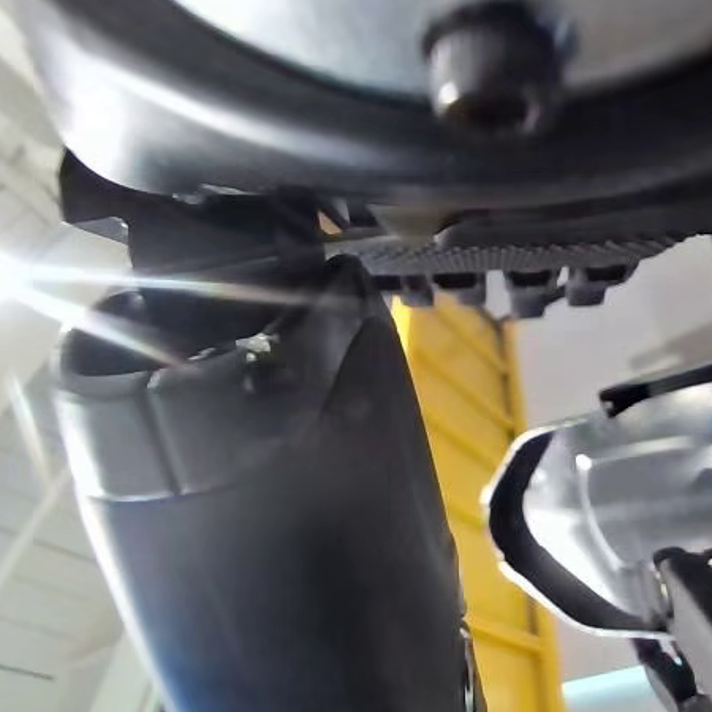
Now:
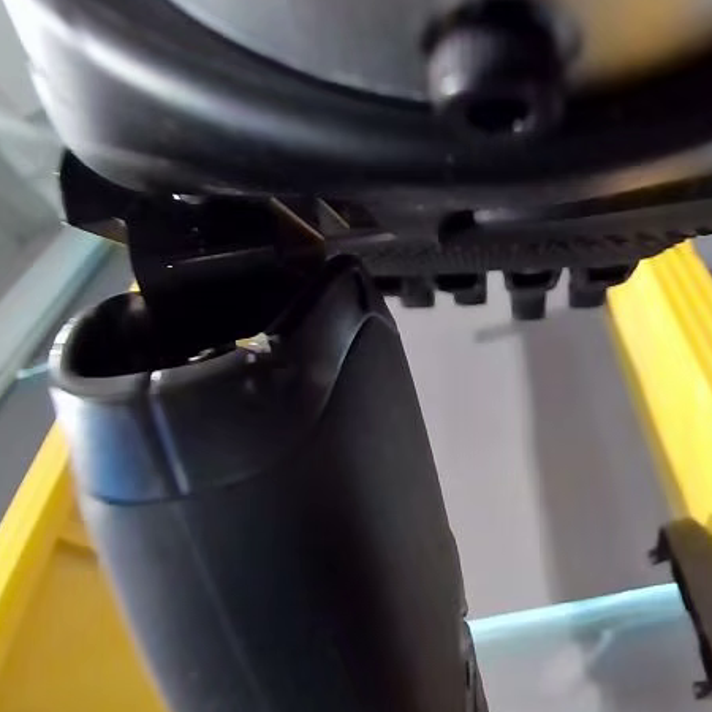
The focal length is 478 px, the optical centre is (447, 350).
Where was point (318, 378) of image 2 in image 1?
on the gripper
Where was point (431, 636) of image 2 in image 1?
on the gripper
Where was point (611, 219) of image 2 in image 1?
on the gripper
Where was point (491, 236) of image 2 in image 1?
on the gripper
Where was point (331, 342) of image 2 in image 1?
on the gripper
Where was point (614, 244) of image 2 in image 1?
on the gripper
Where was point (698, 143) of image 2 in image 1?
on the gripper
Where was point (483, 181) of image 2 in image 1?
on the gripper
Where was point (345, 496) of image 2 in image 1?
on the gripper
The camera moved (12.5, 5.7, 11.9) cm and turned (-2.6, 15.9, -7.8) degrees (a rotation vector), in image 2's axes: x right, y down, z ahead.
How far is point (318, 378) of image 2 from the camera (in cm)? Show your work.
Same point in image 1: it moves with the camera, so can't triangulate
Depth: about 6.3 cm
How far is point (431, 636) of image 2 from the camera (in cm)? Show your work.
Same point in image 1: it moves with the camera, so can't triangulate
Depth: about 8.0 cm
